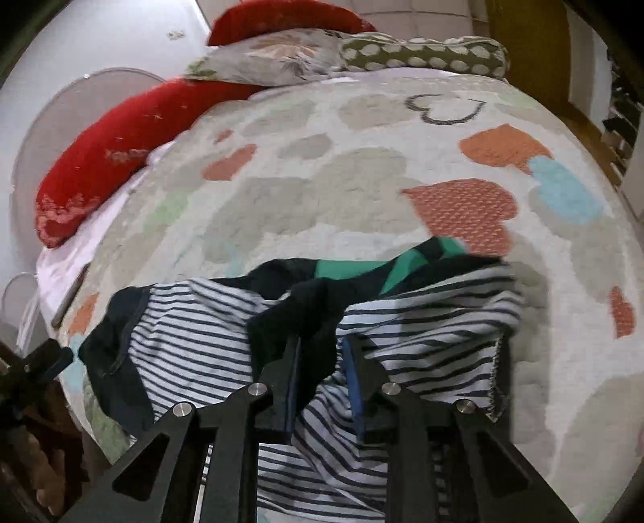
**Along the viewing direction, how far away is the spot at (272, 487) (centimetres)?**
9 centimetres

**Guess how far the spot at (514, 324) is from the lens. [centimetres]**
9 centimetres

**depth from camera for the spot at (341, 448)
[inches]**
3 inches

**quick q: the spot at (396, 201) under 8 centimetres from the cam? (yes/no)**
no

